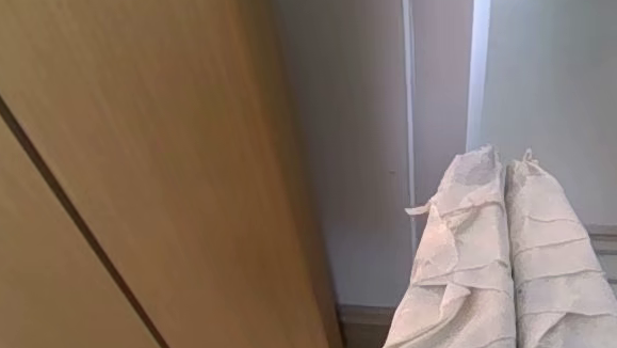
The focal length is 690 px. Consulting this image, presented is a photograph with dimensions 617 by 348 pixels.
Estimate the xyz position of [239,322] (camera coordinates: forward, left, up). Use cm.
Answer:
(61.1, 5.6, -12.8)

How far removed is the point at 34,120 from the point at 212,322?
0.832 ft

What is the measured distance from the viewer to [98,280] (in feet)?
1.881

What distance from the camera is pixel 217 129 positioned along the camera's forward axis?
0.418m

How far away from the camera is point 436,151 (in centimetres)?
58.2

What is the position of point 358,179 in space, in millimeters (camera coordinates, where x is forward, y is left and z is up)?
(606, -46, -5)

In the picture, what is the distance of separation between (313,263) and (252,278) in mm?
51

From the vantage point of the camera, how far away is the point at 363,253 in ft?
2.287

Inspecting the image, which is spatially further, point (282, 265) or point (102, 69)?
point (282, 265)

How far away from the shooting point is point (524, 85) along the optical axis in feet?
3.183

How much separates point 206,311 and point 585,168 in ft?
1.747

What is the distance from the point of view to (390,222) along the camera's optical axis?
0.651 metres

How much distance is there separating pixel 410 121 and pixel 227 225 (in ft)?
0.538

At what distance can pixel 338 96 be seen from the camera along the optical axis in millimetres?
533

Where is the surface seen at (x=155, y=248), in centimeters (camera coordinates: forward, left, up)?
(52.8, 10.7, -5.4)

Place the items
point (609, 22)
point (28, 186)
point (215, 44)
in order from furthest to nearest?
point (609, 22), point (28, 186), point (215, 44)

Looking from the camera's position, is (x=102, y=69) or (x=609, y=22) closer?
(x=102, y=69)

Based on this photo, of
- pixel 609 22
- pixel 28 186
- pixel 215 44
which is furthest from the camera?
pixel 609 22

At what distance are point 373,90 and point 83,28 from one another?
0.218 meters

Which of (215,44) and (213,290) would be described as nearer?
(215,44)

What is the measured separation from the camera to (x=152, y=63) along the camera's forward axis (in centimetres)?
38.4

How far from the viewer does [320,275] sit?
0.587 meters

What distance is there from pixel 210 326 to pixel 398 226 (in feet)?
0.625
